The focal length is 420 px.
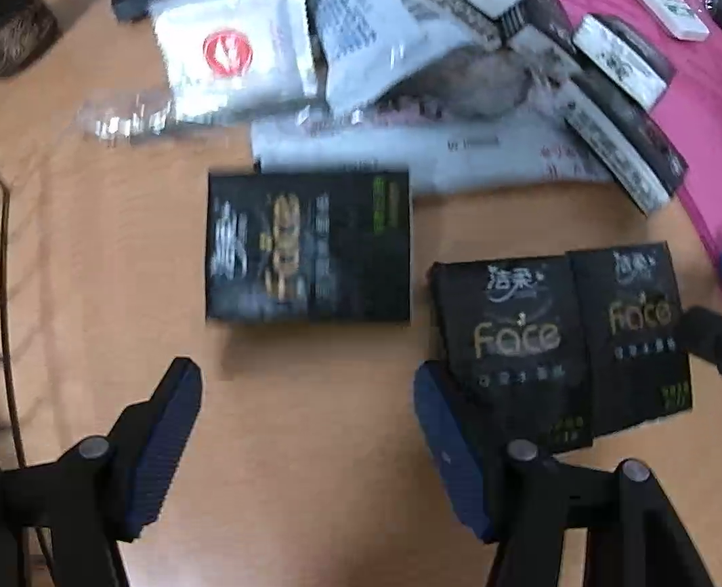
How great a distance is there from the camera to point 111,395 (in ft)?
0.439

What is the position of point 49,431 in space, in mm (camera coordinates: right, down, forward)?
(-124, 61, 128)

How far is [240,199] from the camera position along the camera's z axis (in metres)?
0.118

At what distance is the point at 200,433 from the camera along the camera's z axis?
5.19 inches

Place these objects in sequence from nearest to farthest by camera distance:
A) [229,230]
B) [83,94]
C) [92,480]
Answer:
[92,480] → [229,230] → [83,94]

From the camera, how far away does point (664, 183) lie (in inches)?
4.61

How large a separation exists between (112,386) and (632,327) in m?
0.189

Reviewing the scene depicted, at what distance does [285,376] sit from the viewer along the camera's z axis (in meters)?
0.138

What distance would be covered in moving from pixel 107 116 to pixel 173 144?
0.050 m

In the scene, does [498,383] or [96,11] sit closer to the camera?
[498,383]

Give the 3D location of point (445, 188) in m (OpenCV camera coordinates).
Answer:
(0.031, -0.038, 0.147)

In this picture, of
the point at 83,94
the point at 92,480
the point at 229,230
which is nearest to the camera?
the point at 92,480

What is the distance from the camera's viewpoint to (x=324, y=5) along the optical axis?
138 mm

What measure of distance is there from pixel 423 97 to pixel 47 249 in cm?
17.3

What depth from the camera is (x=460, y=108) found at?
0.453 ft

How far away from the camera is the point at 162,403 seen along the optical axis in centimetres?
8.7

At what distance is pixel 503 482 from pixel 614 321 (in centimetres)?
8.1

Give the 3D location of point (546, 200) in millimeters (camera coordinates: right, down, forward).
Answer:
(75, -35, 153)

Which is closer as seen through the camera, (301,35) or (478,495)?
(478,495)

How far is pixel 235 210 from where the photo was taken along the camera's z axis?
11.8cm

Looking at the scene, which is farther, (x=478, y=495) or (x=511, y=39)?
(x=511, y=39)

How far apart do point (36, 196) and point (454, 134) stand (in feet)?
0.641

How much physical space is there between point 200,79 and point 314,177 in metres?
0.073
